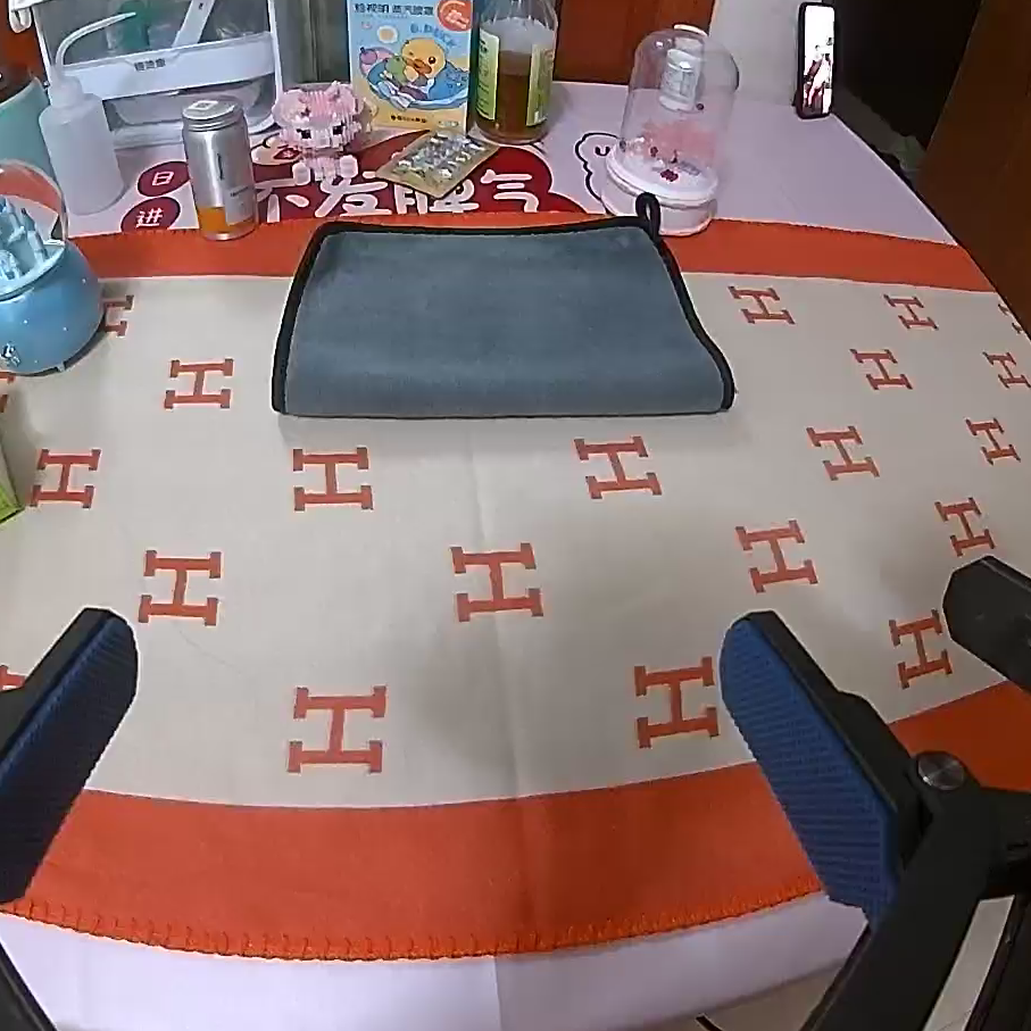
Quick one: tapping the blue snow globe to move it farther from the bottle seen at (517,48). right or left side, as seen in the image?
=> right
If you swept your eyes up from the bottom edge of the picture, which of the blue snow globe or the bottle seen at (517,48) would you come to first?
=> the blue snow globe
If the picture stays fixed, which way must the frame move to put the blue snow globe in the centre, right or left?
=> left
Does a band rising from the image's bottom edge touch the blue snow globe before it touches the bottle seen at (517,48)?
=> yes
